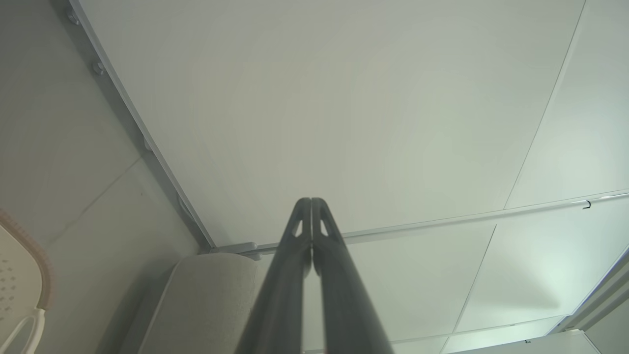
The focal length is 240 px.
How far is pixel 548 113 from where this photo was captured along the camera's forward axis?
2.282 ft

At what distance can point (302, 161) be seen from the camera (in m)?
0.746

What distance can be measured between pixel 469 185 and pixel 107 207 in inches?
43.65

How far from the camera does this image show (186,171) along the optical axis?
2.425 ft

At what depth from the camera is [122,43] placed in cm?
52.8

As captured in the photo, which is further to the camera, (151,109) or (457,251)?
(457,251)

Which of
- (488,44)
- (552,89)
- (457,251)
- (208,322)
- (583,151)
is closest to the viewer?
(208,322)

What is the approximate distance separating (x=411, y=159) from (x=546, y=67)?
16.71 inches

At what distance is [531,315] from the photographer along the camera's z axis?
1385 mm

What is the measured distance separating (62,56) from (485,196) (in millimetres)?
1315

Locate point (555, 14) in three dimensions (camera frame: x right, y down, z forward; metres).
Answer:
(0.587, -0.423, 0.542)

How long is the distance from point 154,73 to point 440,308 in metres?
1.603

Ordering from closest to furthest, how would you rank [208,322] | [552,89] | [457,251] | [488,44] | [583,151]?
[208,322] < [488,44] < [552,89] < [583,151] < [457,251]

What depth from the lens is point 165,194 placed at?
85.6 centimetres

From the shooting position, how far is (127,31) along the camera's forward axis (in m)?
0.516

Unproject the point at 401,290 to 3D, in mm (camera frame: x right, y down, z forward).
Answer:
(427, 509, 1175)

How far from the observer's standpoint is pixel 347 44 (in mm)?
566

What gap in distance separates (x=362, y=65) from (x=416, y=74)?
146mm

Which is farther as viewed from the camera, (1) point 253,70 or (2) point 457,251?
(2) point 457,251

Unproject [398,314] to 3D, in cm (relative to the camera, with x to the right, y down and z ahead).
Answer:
(45.8, 70.2, 130.8)

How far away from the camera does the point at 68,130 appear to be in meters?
0.523

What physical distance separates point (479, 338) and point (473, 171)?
1389 mm

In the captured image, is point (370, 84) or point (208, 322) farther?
point (370, 84)
